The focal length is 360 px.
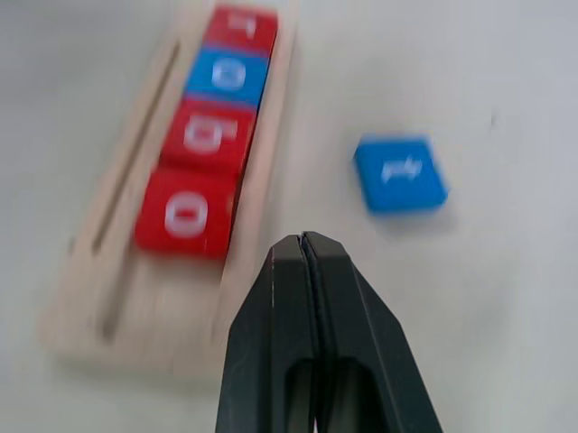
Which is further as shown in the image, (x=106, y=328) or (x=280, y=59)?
(x=280, y=59)

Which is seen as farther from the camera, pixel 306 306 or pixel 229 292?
pixel 229 292

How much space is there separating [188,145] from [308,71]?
0.086 metres

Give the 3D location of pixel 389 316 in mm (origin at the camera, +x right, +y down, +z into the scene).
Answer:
(20, 19, 67)

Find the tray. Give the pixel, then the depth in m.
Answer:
(86, 311), 0.131 m

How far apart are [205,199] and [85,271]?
5.5 centimetres

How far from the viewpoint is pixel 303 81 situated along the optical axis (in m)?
0.189

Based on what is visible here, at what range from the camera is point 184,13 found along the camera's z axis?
0.202 meters

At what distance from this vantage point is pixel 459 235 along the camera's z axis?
160 millimetres

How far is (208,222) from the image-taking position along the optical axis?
0.425 feet

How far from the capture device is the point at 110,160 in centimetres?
15.8

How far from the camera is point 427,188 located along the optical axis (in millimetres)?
158

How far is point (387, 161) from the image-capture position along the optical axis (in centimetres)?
16.2

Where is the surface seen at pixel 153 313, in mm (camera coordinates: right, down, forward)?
(-49, 36, 132)

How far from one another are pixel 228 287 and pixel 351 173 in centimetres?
7.9

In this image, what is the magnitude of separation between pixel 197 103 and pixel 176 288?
8.1 centimetres

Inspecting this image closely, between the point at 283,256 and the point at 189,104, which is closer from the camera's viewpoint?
the point at 283,256

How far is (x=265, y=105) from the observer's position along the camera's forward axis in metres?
0.174
